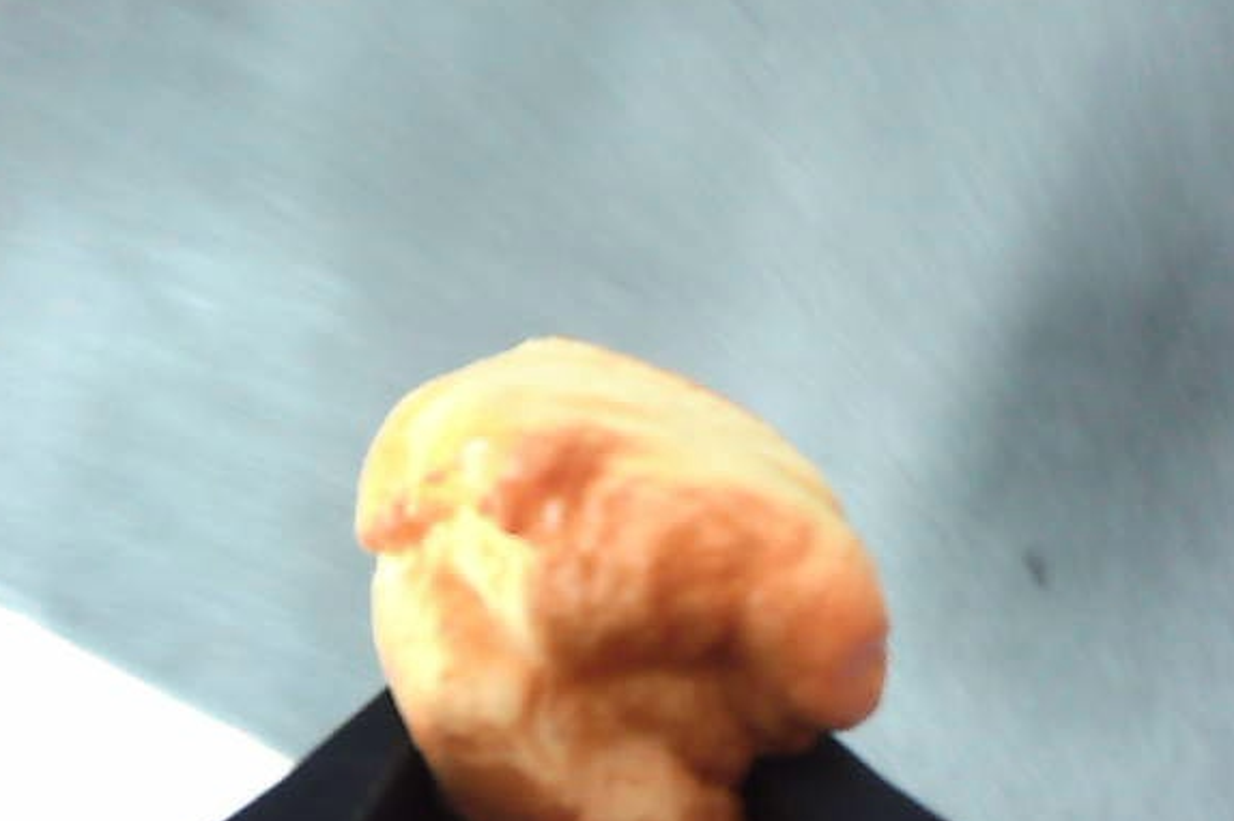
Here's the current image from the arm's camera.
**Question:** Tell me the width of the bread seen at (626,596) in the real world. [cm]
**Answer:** 4.8cm

